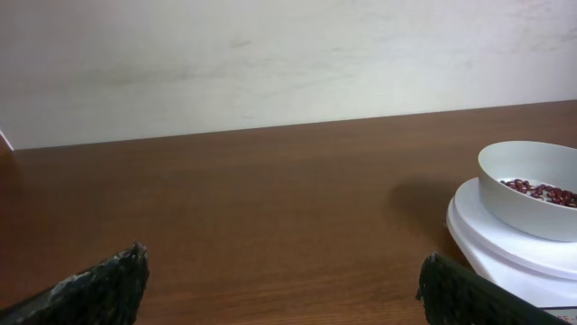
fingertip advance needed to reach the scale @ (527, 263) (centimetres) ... 11.5
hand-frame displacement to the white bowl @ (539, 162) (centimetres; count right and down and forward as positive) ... [+27.6, +6.8, +21.7]
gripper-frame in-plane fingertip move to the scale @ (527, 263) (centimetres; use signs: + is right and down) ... [+20.5, +11.4]
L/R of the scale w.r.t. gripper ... right
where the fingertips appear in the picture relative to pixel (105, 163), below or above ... below
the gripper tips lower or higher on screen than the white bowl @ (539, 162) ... lower
